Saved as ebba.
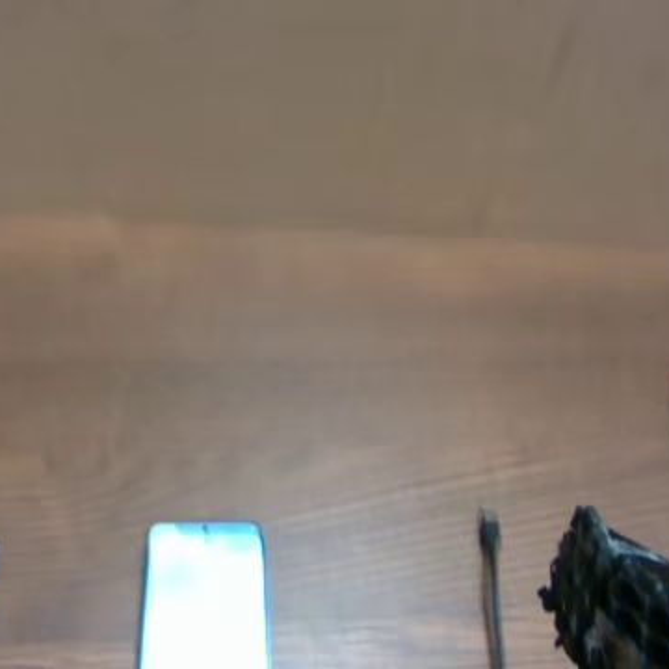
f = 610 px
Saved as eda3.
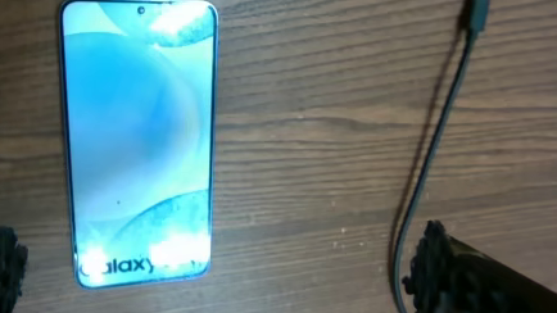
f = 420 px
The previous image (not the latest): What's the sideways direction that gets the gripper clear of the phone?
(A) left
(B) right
(B) right
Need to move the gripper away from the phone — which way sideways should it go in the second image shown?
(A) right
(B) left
(A) right
